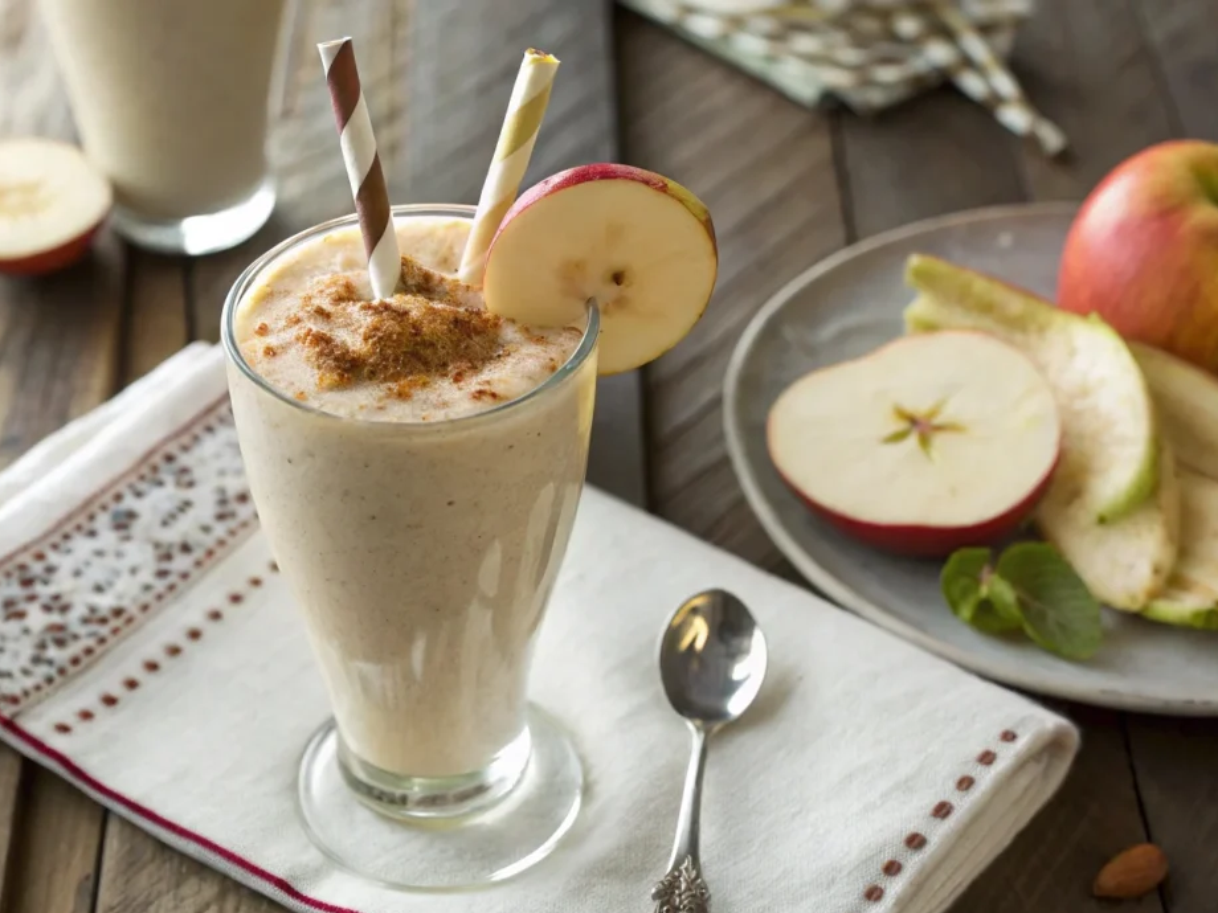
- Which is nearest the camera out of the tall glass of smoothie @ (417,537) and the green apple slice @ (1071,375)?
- The tall glass of smoothie is closer to the camera.
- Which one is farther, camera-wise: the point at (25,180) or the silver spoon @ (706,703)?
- The farther one is the point at (25,180).
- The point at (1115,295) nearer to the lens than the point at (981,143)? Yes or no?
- Yes.
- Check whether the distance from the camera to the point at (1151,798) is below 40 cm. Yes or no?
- No.
